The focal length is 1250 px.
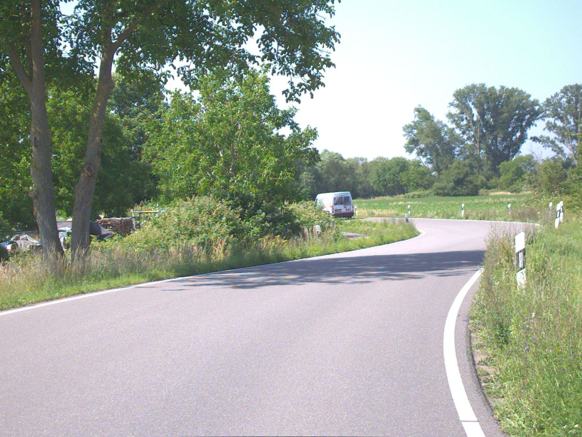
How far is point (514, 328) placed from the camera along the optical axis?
11776mm

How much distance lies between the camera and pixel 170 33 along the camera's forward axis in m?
26.4

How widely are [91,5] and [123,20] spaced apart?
3.08 ft

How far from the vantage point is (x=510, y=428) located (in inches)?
333

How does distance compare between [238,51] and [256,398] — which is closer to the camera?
[256,398]

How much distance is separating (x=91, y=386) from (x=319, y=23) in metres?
18.2

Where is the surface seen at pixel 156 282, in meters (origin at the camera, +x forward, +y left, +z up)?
(22.57, 2.44, -1.14)

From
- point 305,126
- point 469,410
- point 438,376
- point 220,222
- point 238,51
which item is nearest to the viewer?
point 469,410

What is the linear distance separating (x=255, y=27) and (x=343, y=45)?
7.60 ft

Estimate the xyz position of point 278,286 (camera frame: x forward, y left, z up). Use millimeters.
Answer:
(20787, 210, -1132)

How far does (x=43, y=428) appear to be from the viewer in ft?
26.6

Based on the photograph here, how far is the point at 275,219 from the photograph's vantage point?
5271 cm

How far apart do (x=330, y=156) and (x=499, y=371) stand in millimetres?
45698

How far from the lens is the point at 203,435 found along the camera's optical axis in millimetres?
8029

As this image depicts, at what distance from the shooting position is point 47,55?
26.4m

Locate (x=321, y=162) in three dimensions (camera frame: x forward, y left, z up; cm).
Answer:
(5751, -142, 255)

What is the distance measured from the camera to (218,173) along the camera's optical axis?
188ft

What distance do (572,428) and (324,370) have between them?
14.1 feet

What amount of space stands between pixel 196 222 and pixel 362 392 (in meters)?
35.4

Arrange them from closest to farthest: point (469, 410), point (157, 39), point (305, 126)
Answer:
point (469, 410) < point (157, 39) < point (305, 126)

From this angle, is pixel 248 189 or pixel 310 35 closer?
pixel 310 35

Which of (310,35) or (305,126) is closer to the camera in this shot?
(310,35)

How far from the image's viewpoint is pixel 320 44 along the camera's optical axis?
27.7 metres
